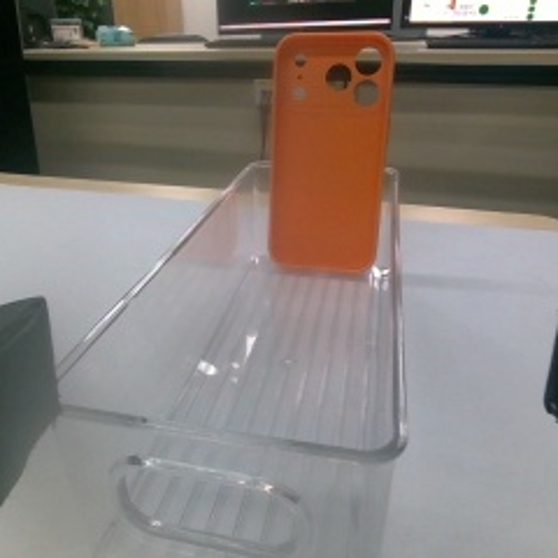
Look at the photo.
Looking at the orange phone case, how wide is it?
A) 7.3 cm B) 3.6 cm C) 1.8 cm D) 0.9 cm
A)
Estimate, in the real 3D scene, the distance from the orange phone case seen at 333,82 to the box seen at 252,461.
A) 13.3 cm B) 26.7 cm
B)
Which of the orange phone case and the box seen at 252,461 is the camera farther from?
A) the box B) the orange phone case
B)
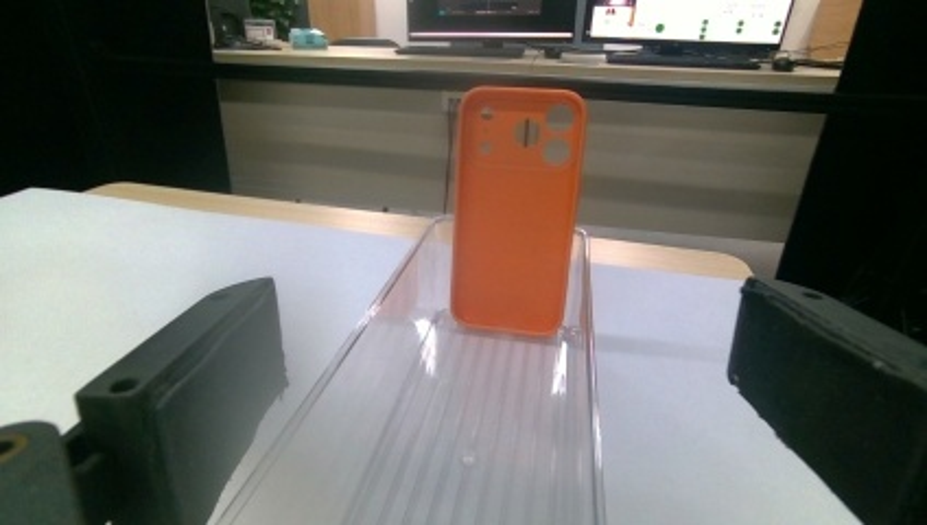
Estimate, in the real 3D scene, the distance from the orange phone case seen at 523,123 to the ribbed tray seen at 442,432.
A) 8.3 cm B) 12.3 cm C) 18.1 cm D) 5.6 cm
C)
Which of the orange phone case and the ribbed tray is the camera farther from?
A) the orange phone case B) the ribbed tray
A)
